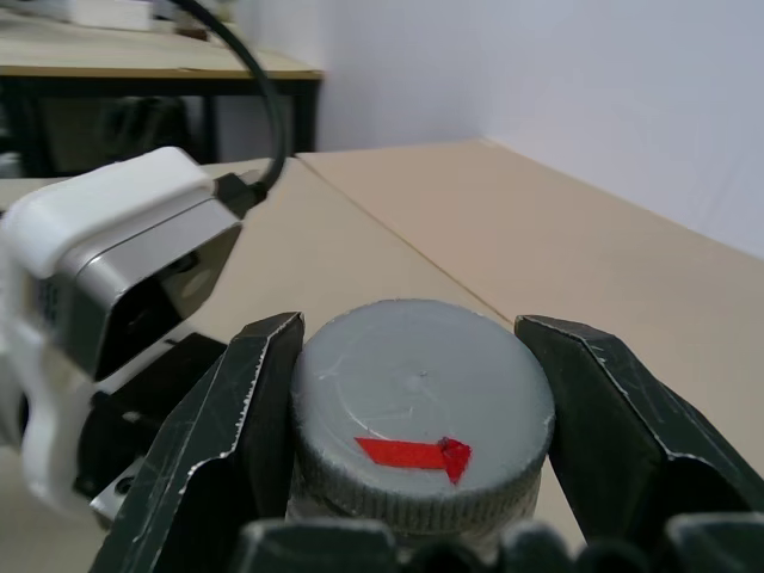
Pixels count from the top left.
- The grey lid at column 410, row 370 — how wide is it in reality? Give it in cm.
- 4.2 centimetres or so.
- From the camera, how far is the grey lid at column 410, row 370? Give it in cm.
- 8.3 centimetres or so.
